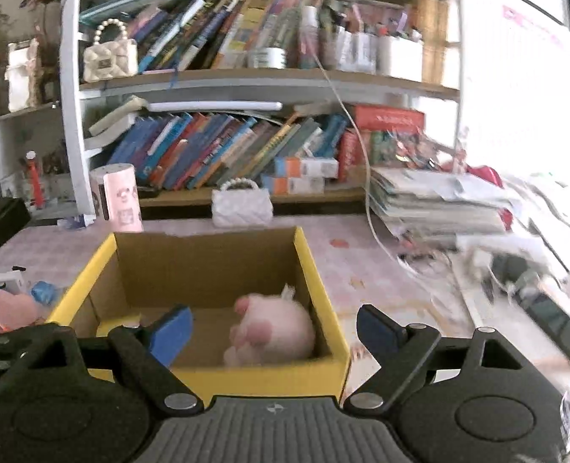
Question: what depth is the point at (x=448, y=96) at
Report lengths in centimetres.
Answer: Looks like 69.8 centimetres.

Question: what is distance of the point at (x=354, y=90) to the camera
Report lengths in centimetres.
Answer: 86.6 centimetres, roughly.

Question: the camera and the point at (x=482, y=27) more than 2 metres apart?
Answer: No

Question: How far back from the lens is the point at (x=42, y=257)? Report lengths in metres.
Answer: The depth is 0.513 metres.

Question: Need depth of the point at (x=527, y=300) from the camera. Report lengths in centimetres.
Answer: Roughly 39.0 centimetres.

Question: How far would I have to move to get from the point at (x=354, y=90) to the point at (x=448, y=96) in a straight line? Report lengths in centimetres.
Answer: Best guess: 28.7 centimetres.

